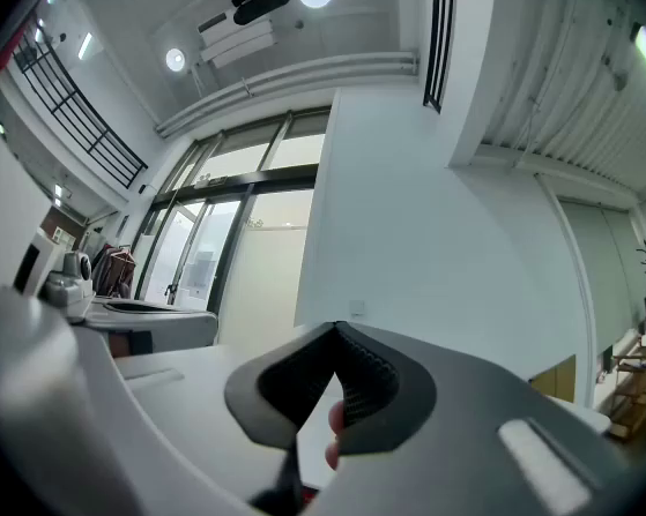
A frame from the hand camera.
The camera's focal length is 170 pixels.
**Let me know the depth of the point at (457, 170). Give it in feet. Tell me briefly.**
Estimated at 3.5 feet.

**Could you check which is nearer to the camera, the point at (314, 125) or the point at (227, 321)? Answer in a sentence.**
That's the point at (227, 321).

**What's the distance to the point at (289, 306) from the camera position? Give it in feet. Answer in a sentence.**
The camera is 4.4 feet from the point at (289, 306).

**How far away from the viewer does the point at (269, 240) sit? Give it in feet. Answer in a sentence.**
It's about 5.3 feet away.

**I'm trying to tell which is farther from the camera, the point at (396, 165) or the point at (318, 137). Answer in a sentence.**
That's the point at (318, 137).

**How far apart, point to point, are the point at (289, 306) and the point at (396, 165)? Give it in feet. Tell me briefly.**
Best guess: 4.7 feet.

